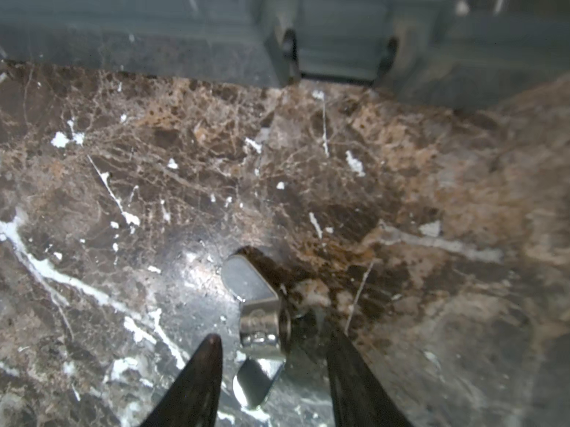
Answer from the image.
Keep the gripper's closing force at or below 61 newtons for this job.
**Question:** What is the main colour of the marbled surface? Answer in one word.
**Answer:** Brown

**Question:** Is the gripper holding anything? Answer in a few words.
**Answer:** No, its fingers are open.

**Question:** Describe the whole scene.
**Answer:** A small, shiny metal piece with two rounded wings lies on a brown marbled surface with white veins and flecks. Two dark gripper fingers reach in from the bottom, on either side of it. A grey object runs along the top edge of the view.

**Question:** Tell me how far the end effector's fingertips are from the small silver wing nut @ x=261, y=322. In cm, please.
**Answer:** 1.2 centimeters

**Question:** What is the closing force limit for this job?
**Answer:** The closing force limit is 61 newtons.

